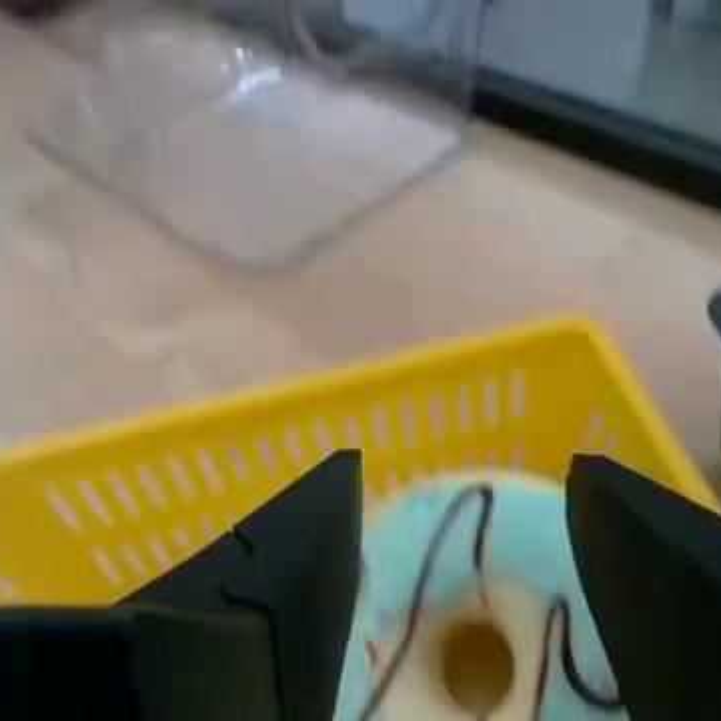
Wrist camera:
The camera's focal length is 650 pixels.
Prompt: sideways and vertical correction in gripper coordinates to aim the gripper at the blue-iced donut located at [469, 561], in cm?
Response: 0.4 cm right, 2.9 cm down

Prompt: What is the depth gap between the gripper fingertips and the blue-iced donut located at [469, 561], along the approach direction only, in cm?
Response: Approx. 1.5 cm

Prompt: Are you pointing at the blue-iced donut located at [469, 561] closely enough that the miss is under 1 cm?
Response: No

